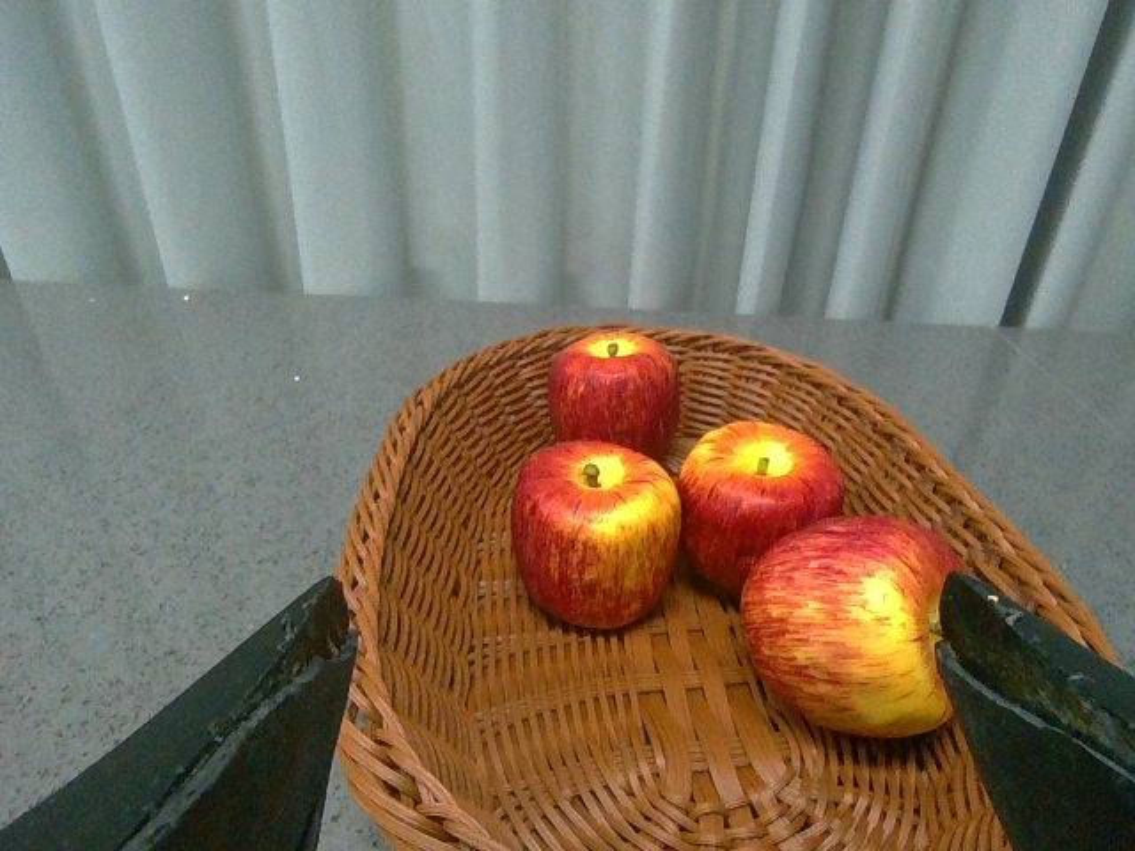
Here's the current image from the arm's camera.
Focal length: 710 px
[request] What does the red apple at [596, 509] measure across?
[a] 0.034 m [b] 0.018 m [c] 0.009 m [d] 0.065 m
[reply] [d]
